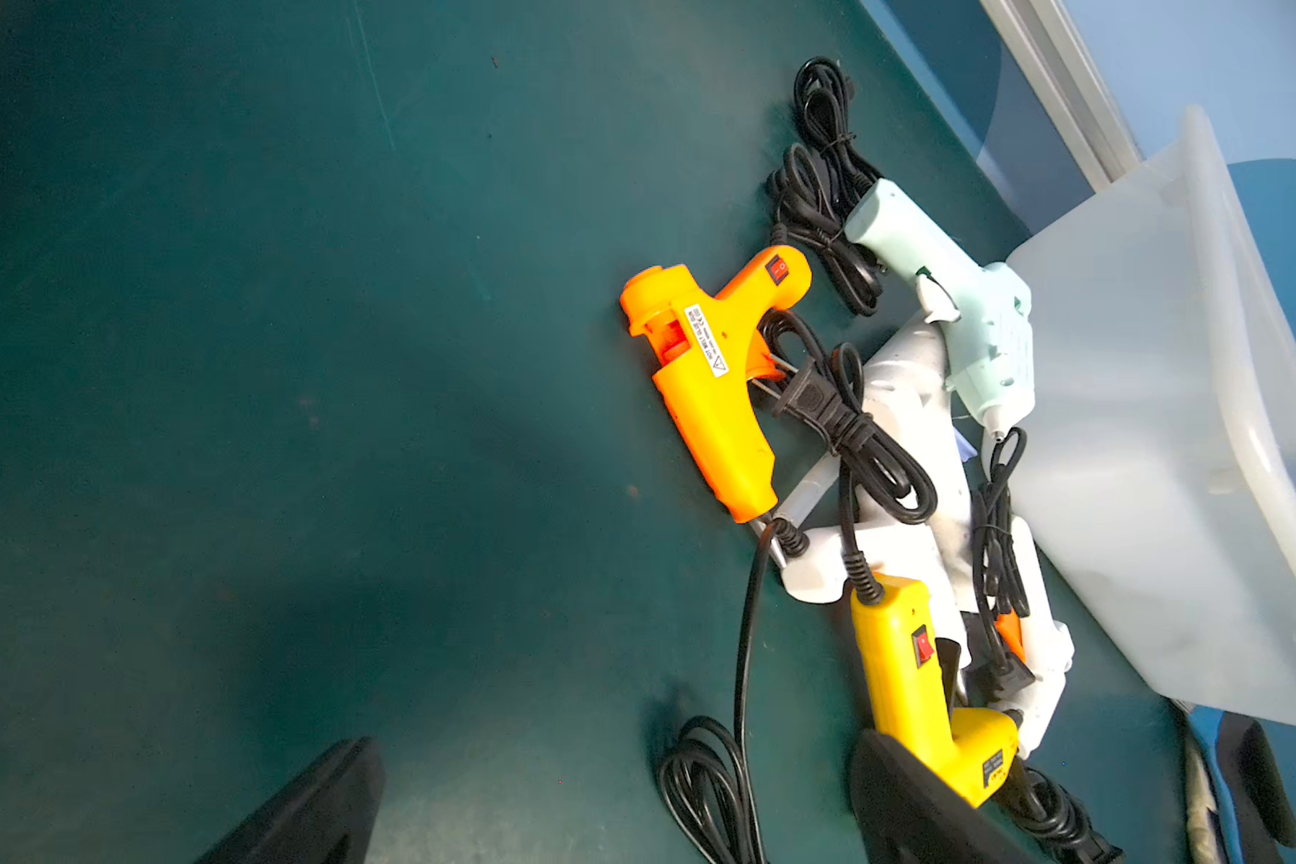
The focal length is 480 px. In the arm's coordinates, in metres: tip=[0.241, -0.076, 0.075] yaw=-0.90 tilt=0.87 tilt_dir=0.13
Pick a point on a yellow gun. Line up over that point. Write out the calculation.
Yellow gun: pixel (907, 689)
Where the gripper would land: (518, 682)
Gap right in the picture ≈ 0.148 m
Gap up in the picture ≈ -0.011 m
Picture right, in the arm's axes = (cos(yaw), sin(yaw)) = (cos(-0.90), sin(-0.90)) = (0.622, -0.783)
Picture up, in the arm's axes = (-sin(yaw), cos(yaw)) = (0.783, 0.622)
Move = gap right · picture right + gap up · picture up = 0.148 · (0.622, -0.783) + (-0.011) · (0.783, 0.622) = (0.083, -0.123) m
Goal = tip + move = (0.241, -0.076) + (0.083, -0.123) = (0.324, -0.199) m
Distance to move = √(0.083² + (-0.123)²) = 0.148 m
Already lined up (within 0.02 m)? 0.148 ≥ 0.02, so no
